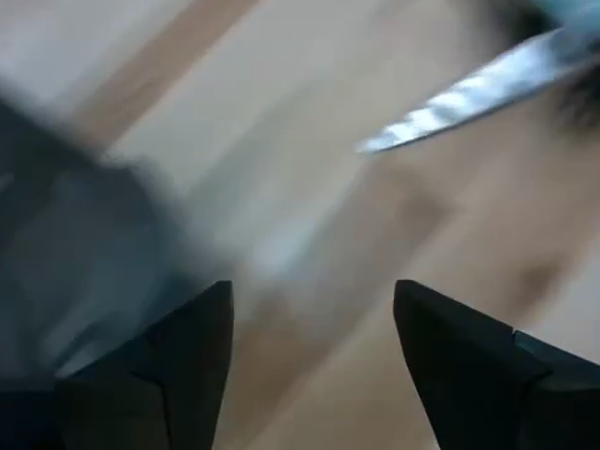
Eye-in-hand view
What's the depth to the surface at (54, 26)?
Roughly 20.6 centimetres from the viewpoint.
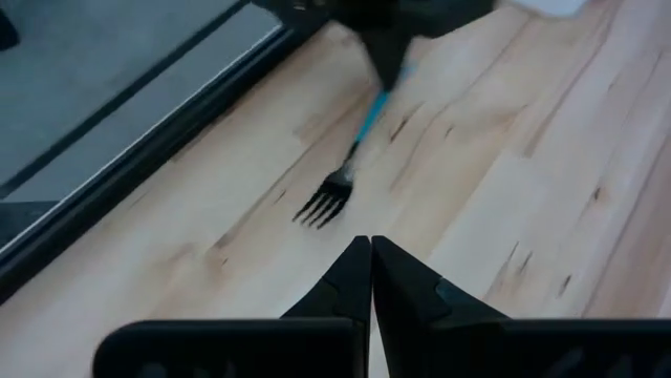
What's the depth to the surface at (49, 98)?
Roughly 165.1 centimetres from the viewpoint.
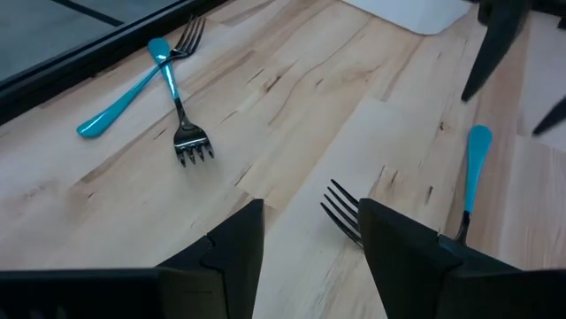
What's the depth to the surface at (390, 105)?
Roughly 26.5 centimetres from the viewpoint.
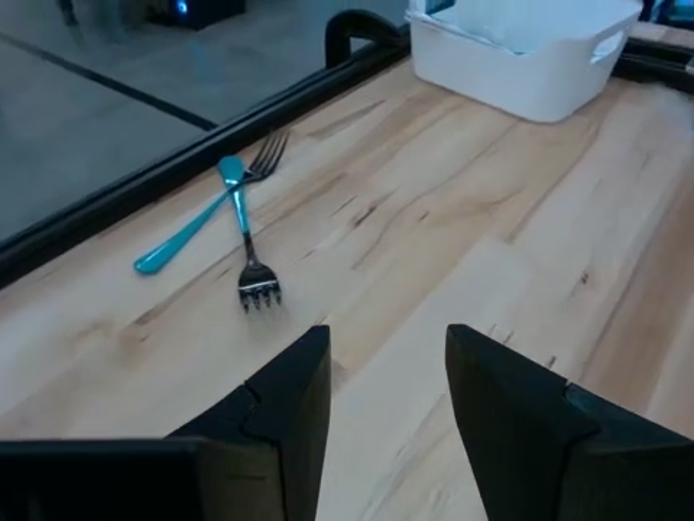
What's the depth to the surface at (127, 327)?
Roughly 28.8 centimetres from the viewpoint.
